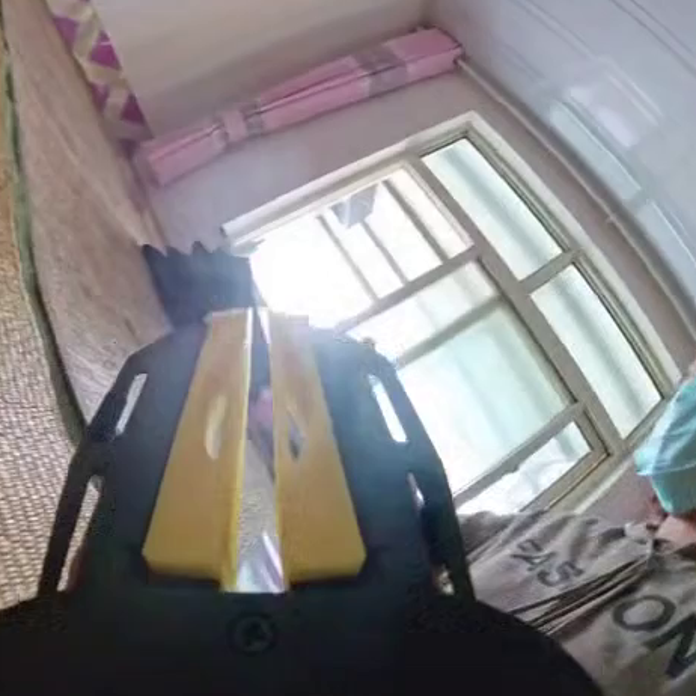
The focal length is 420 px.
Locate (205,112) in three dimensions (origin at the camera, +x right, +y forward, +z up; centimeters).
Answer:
(-98.1, 263.6, 170.0)

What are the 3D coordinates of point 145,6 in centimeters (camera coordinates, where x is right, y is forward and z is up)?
(-107.1, 171.4, 193.3)

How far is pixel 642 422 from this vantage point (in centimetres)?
261.3

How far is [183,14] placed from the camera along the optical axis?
74.76 inches

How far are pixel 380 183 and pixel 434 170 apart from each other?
0.448 m

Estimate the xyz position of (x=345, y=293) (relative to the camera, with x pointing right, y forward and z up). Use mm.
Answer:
(-10, 2787, 358)

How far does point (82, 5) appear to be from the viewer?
4.808ft

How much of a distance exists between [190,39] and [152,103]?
1.663 ft

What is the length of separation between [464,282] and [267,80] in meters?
2.046

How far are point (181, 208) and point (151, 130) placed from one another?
2.138ft

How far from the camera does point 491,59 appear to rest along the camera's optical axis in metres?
2.819

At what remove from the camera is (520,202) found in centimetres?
306.4

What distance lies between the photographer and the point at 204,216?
8.444 feet

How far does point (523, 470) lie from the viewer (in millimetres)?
2557

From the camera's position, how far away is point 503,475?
2.533m

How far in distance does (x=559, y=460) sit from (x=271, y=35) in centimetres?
341.1

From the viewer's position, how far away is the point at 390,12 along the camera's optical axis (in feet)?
8.994

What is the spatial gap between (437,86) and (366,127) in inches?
31.32
